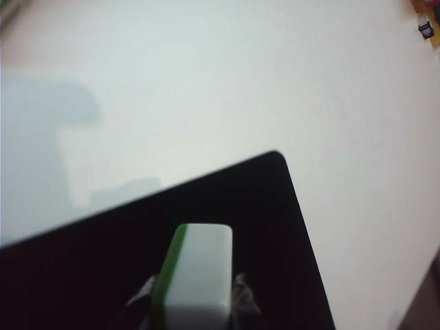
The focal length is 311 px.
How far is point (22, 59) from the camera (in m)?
0.18
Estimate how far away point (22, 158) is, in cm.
16.9
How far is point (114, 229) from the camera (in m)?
0.19
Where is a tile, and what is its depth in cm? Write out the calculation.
Location: (200, 268)
Edge pixels: (157, 276), (231, 277)
Span in the image = sqrt((231 - 157)^2 + (277 - 276)^2) = 74 px
True span: about 2.2 cm
Distance = focal length * true span / span in the image = 311 * 2.2 / 74 = 9.2 cm
